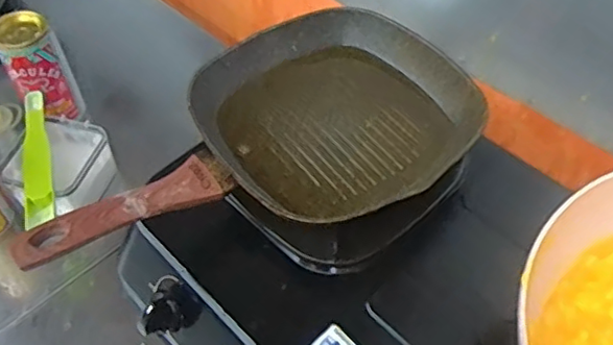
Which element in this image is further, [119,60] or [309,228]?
[119,60]

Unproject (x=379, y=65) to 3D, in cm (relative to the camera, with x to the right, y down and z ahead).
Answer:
(7.7, -11.3, 66.2)

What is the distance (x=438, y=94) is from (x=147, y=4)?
0.602 m

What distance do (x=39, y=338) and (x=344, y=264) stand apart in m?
0.339

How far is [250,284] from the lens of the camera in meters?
0.554

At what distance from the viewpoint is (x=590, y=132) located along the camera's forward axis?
0.720 meters

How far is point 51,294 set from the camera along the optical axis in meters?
0.667

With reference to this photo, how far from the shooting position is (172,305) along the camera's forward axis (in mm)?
559

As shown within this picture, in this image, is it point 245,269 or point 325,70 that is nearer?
point 245,269

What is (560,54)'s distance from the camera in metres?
0.726

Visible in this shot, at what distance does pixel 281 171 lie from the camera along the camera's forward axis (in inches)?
22.44

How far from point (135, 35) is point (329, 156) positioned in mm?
581

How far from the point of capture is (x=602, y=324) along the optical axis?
451 millimetres

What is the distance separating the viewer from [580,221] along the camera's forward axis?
1.507ft

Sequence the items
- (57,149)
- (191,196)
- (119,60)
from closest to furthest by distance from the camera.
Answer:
(191,196), (57,149), (119,60)

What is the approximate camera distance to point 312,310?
0.529 m

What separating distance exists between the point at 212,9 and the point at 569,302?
0.915 m

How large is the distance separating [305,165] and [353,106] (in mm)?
89

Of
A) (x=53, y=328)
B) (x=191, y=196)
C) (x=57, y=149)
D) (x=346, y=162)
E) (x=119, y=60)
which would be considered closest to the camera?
(x=191, y=196)

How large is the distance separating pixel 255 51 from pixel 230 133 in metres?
0.109

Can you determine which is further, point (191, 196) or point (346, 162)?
point (346, 162)

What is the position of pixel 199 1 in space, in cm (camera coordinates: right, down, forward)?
(-21.0, -33.8, 121.6)

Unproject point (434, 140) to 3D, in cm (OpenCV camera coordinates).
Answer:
(12.0, -3.0, 59.2)
